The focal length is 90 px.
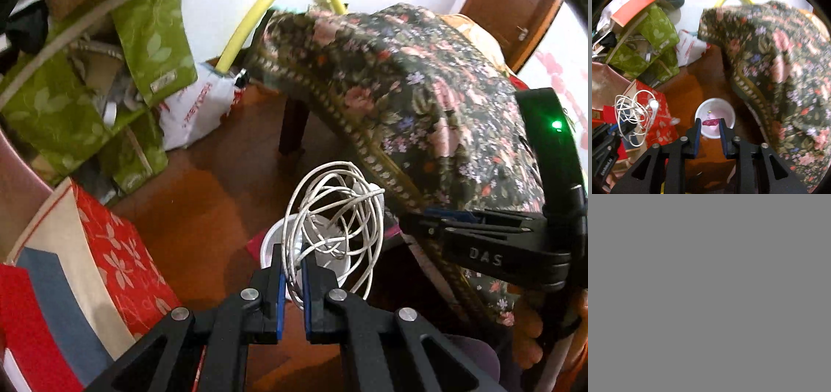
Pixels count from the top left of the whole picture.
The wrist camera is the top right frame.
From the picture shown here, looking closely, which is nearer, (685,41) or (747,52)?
(747,52)

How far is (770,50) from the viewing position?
0.145 metres

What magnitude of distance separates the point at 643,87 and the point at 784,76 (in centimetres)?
66.6

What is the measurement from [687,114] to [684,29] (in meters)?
0.827

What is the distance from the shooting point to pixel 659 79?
70.5cm

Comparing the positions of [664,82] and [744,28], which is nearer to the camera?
[744,28]

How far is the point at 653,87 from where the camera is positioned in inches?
30.21

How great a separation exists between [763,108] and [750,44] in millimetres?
180

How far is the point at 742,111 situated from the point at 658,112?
1.793 ft

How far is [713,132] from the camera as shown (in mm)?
537

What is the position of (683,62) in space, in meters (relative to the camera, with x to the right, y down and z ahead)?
(-0.220, -0.313, 0.740)

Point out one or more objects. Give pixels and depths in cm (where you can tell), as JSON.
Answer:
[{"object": "crumpled dark red wrapper", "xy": [710, 123], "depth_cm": 12.7}, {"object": "white bowl", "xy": [723, 107]}]

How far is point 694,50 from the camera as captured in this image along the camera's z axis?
0.675 m

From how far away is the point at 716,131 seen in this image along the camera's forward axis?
53.5cm

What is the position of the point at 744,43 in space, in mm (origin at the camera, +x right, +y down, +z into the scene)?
(91, -140, 188)

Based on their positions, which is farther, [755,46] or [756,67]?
[756,67]

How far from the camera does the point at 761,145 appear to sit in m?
0.064

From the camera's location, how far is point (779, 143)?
0.560 ft
